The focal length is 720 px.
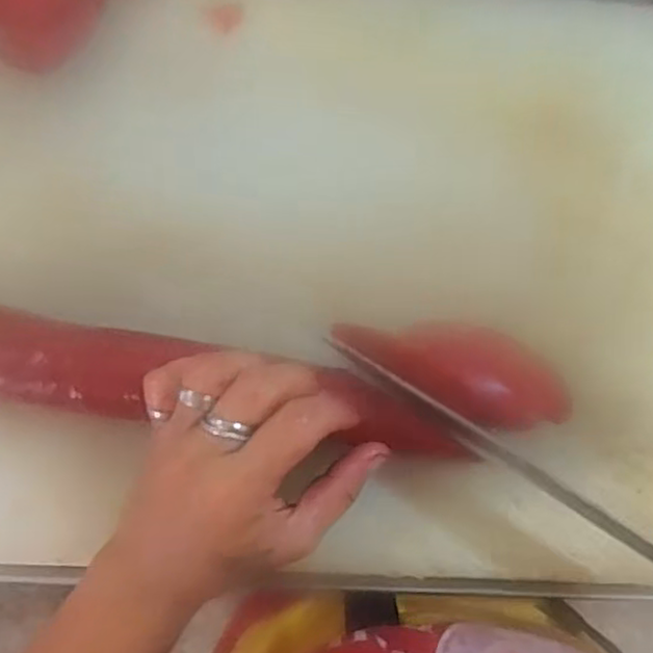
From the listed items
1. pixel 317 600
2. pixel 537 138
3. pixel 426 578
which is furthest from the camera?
pixel 317 600

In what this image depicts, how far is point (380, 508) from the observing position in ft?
1.145

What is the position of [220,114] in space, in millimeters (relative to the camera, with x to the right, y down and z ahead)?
(-48, -98, 393)

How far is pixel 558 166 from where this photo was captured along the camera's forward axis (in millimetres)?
377

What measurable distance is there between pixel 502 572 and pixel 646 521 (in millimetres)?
80

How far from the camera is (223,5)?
1.336 feet

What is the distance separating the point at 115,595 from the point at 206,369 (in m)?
0.113

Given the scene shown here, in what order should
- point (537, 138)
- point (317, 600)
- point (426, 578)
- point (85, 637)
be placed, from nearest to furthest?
point (85, 637) < point (426, 578) < point (537, 138) < point (317, 600)

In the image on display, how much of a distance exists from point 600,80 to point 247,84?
17.7cm

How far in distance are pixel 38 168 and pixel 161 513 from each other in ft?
0.615

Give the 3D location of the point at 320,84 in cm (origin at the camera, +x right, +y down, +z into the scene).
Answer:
(0.1, -11.6, 39.9)

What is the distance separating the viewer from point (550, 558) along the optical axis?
34.0cm

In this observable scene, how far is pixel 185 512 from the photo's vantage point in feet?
0.947

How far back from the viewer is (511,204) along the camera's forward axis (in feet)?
1.230

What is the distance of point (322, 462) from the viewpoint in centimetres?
33.1

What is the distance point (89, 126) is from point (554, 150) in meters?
0.228

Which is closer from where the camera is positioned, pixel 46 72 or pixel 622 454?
pixel 622 454

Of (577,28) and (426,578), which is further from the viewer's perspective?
(577,28)

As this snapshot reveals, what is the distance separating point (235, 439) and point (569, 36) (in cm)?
27.0

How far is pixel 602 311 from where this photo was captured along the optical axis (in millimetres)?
362

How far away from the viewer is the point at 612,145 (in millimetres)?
375

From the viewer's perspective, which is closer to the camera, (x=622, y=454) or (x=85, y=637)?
(x=85, y=637)

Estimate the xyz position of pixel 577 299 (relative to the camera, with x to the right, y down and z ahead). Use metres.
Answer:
(0.129, -0.012, 0.363)
